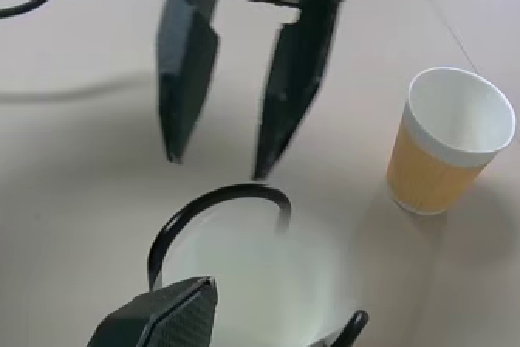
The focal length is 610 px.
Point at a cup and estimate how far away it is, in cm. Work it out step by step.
Position in the image: (460, 123)
Edge pixels: (434, 215), (472, 72)
Size in pixels = √((472 − 434)² + (215 − 72)²) = 148 px
Real size ≈ 10.0 cm
Distance from the camera = focal length × real size ÷ size in pixels = 610 × 10.0 ÷ 148 = 41.2 cm
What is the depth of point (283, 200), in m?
0.254
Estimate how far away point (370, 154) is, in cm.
45.1
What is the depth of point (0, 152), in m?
0.383
